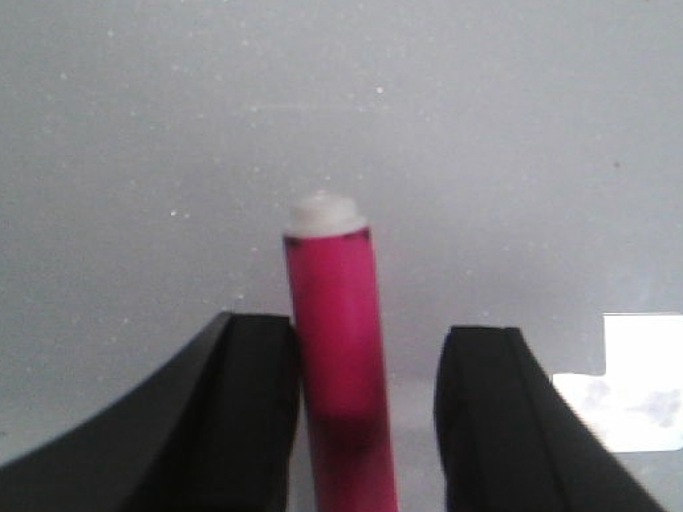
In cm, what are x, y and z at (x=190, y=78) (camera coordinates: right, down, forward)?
(-2.8, -3.3, 12.1)

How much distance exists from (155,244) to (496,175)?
2.61 inches

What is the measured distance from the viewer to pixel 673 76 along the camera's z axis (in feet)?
0.39

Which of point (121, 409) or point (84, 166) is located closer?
point (121, 409)

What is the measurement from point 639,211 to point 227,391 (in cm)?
8.5

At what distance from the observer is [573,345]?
0.13 m

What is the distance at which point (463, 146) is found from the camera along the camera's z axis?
0.12 m

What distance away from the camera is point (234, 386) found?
9.4 cm

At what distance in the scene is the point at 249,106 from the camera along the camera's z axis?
4.78 inches

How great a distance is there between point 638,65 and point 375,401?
0.08 m

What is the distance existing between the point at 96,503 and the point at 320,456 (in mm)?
58

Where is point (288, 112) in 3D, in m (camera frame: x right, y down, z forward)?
(-0.010, -0.027, 0.121)

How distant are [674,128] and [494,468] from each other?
0.263ft

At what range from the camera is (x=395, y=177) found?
0.12 metres

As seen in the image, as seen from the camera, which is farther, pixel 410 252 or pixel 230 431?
pixel 410 252

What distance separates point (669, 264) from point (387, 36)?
7.1 centimetres

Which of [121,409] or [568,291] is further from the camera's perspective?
[568,291]

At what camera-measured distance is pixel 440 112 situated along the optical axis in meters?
0.12

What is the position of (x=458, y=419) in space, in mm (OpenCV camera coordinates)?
(17, 23, 94)

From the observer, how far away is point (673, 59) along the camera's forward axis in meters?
0.12

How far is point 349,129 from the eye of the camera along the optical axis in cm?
12.2
